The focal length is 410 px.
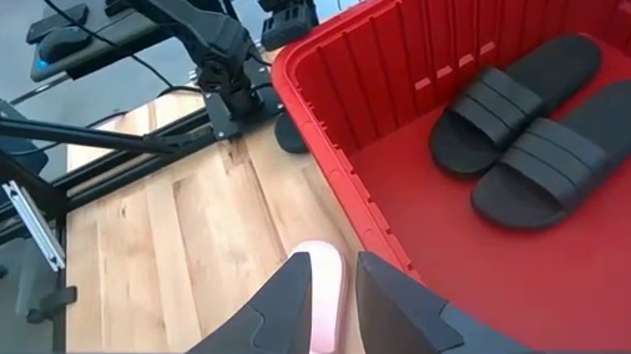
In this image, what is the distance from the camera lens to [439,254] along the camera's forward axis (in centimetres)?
47.7

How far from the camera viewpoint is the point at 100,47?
0.85m

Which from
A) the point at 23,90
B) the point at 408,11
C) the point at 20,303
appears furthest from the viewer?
the point at 23,90

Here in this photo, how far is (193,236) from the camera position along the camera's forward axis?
0.59m

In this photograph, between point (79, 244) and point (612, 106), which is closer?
point (612, 106)

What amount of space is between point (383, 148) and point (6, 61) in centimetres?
354.9

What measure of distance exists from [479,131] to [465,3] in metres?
0.15

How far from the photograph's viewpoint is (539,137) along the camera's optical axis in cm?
45.3

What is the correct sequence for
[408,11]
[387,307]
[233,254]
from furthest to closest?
[233,254], [408,11], [387,307]

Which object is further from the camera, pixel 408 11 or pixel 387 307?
pixel 408 11

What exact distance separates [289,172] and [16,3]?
14.226ft

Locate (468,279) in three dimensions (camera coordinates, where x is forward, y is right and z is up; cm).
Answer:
(45.2, 17.0, -11.5)

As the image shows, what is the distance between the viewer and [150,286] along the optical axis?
55.9cm

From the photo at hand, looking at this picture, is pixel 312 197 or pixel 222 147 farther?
pixel 222 147

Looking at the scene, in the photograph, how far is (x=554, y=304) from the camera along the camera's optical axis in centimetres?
41.5

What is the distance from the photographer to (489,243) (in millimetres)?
467

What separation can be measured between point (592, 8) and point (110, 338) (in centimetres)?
77.0

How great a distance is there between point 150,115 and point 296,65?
0.44 m

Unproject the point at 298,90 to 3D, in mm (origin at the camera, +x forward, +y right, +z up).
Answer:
(417, -18, 88)

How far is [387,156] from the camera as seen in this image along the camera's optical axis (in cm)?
57.1

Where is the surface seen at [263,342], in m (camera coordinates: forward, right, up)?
(0.059, -0.008, -0.025)

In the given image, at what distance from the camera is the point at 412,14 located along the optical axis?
0.46 meters

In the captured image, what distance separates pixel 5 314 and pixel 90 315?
5.174ft
